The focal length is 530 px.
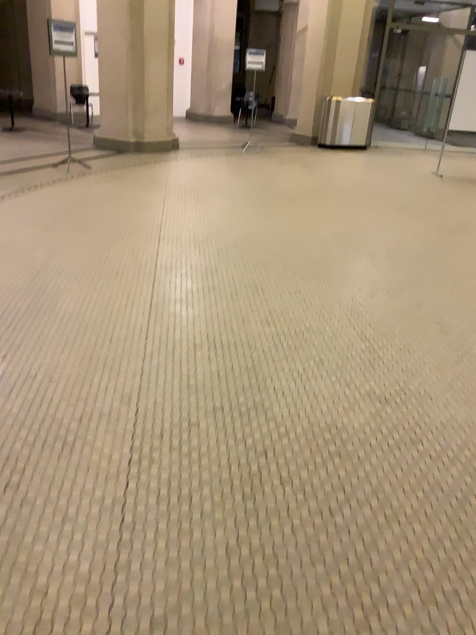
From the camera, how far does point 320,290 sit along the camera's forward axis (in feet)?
13.0

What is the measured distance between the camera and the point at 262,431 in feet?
7.70

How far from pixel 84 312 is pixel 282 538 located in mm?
2048

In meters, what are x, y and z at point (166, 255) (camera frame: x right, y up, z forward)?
(-0.60, 0.46, 4.43)

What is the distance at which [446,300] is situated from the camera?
3967 mm

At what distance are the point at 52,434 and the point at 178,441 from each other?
0.54 meters

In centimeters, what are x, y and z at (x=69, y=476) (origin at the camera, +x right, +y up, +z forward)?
(-64, -63, 201)

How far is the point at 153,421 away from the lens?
236 cm

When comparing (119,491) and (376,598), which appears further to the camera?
(119,491)

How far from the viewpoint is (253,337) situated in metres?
3.17

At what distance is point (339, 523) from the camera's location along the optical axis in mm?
1891

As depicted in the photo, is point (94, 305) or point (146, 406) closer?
point (146, 406)

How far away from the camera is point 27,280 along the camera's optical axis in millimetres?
3756

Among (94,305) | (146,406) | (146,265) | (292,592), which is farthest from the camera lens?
(146,265)

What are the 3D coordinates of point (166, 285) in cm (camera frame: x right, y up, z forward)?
(-52, 18, 384)

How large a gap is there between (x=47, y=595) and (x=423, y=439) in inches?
64.5

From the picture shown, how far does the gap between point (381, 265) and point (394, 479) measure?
9.03 ft

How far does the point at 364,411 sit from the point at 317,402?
229 mm

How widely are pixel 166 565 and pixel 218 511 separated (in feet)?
0.94

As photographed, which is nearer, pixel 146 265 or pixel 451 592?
pixel 451 592

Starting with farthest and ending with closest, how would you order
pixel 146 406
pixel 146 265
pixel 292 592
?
pixel 146 265 → pixel 146 406 → pixel 292 592

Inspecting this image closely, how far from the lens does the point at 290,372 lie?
2.84 m

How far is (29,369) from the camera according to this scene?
2.69 metres
